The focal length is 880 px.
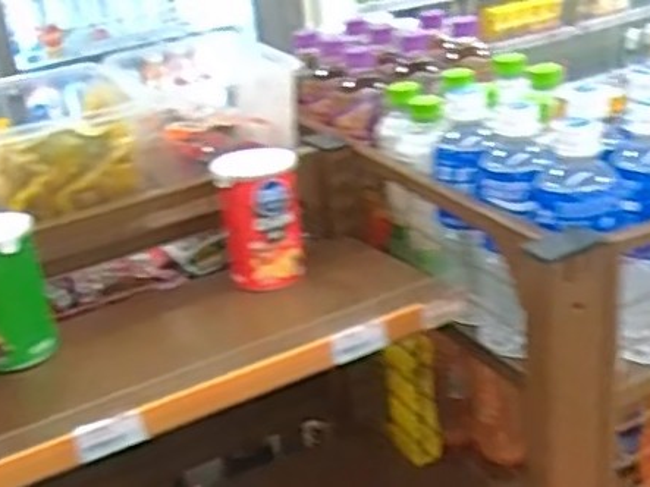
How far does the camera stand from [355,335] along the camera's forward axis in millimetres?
705

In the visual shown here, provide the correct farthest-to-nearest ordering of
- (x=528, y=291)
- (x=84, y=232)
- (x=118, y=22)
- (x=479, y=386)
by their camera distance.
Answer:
(x=118, y=22) → (x=479, y=386) → (x=84, y=232) → (x=528, y=291)

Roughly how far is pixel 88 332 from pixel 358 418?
0.361m

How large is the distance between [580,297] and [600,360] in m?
0.066

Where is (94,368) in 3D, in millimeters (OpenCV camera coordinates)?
(-204, 111, 771)

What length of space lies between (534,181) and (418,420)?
37.3cm

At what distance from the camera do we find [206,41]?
8.018 feet

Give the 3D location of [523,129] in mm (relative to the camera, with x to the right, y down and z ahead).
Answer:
(161, -92, 714)

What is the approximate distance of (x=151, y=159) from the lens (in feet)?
3.032

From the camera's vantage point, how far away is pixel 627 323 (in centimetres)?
68.8

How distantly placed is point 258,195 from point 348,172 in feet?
0.470

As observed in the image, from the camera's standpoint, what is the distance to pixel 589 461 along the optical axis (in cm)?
68.9

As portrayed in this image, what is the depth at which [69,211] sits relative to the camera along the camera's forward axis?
85.3 centimetres

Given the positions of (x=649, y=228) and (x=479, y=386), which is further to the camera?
(x=479, y=386)

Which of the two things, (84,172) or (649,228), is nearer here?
(649,228)

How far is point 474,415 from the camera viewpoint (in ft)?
3.326

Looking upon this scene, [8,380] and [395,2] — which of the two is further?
[395,2]

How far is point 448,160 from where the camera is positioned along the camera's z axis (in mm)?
776

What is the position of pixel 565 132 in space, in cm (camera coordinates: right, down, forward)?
(18.1, -8.3, 66.3)

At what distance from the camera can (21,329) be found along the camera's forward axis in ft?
2.403

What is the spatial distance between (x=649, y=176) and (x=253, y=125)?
0.481 metres

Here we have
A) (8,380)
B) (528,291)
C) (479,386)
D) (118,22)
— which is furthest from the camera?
(118,22)

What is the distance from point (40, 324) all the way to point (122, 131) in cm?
21.8
